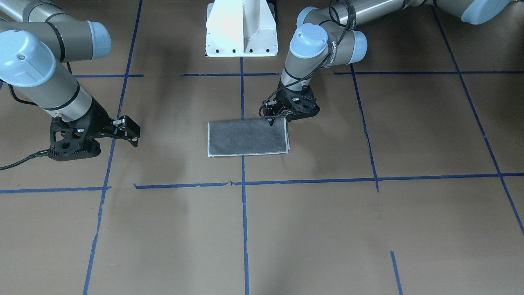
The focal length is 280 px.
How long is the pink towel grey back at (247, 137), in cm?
25.0
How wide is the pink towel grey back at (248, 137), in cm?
11.6
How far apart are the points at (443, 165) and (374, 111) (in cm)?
26.9
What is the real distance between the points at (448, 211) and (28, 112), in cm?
132.3
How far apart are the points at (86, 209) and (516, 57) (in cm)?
158.4
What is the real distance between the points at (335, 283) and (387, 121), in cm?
53.8
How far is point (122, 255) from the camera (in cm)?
74.2
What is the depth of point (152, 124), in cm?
89.7
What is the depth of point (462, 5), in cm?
71.3
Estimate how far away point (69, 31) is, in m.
0.53
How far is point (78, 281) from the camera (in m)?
0.71
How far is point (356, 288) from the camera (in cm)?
73.2
